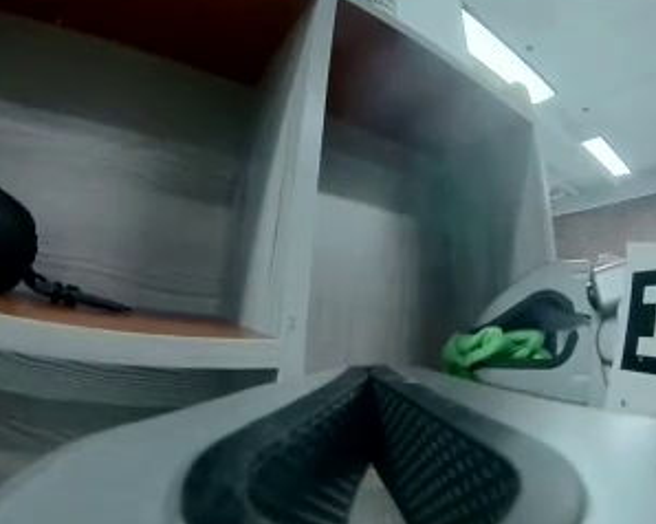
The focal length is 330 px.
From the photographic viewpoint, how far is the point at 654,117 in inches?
82.16

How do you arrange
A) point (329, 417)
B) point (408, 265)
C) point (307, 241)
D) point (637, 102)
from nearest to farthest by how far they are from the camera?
point (329, 417) → point (307, 241) → point (408, 265) → point (637, 102)

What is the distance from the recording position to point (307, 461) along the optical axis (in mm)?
81

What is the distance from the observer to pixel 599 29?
54.73 inches

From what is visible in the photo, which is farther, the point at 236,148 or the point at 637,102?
the point at 637,102

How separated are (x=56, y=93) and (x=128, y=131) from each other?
66 millimetres

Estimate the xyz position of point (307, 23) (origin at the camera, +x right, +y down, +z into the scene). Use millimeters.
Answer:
(-15, -146, 173)

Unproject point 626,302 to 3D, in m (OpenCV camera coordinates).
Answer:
(0.150, 0.026, 0.133)

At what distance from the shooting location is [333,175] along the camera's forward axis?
316 millimetres

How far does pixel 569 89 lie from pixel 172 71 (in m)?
2.965

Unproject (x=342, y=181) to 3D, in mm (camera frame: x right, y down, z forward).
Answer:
(14, -80, 322)

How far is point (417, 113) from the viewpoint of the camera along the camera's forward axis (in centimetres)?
29.6

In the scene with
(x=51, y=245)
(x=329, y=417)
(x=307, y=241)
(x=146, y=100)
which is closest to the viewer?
(x=329, y=417)

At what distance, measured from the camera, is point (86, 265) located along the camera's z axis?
0.206m

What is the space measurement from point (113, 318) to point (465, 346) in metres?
0.231

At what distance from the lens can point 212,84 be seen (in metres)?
0.257

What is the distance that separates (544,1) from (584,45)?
0.539 metres

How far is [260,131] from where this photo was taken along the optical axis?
218 mm

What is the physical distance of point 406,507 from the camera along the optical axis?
0.305 ft

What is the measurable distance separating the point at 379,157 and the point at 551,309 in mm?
228

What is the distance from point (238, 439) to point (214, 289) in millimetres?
188

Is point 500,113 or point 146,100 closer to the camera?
point 146,100

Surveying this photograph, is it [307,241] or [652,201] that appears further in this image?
[652,201]
